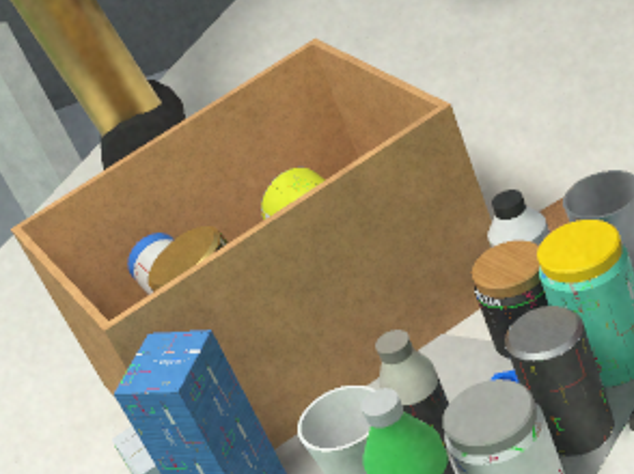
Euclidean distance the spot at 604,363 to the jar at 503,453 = 17 centimeters.
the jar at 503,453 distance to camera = 114 centimeters.
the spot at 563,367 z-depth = 117 centimeters.
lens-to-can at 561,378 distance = 118 centimeters.
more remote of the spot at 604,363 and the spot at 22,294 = The spot at 22,294.
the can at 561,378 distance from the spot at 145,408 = 35 centimeters.
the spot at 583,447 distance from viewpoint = 122 centimeters.
